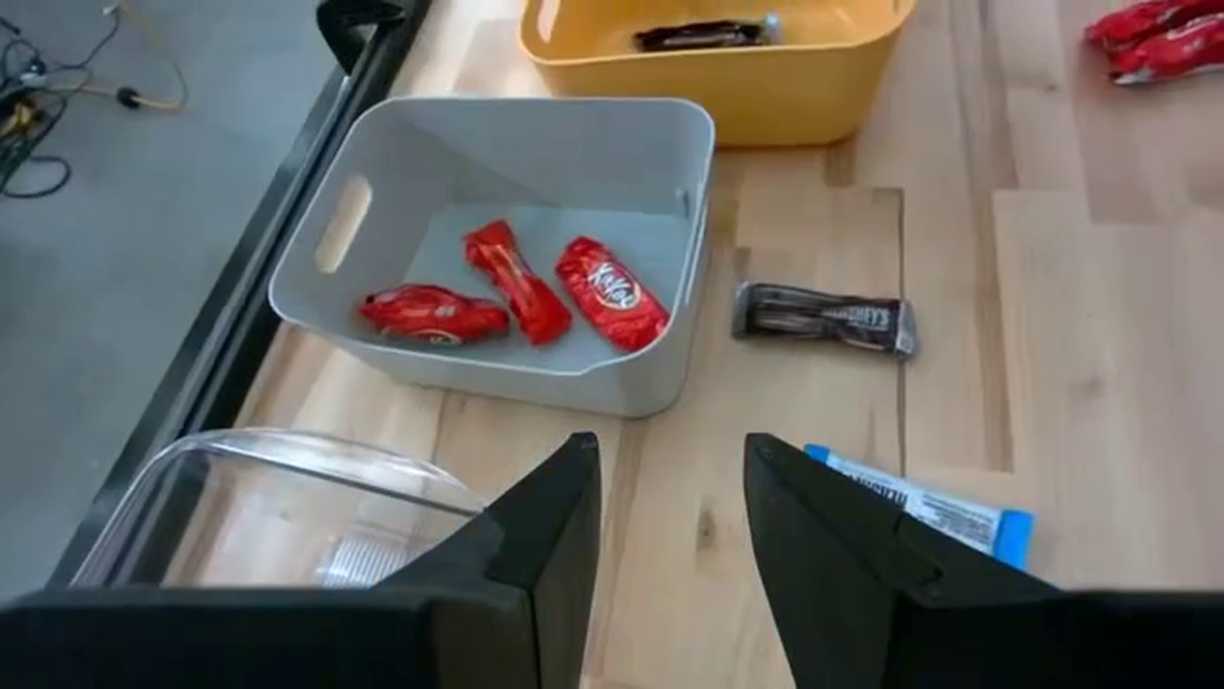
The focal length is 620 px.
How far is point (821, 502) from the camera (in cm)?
7.8
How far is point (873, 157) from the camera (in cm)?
35.0
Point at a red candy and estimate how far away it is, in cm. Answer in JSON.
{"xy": [622, 309], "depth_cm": 31.6}
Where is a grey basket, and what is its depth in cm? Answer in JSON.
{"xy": [576, 165], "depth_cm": 34.0}
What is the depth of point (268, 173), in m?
1.807
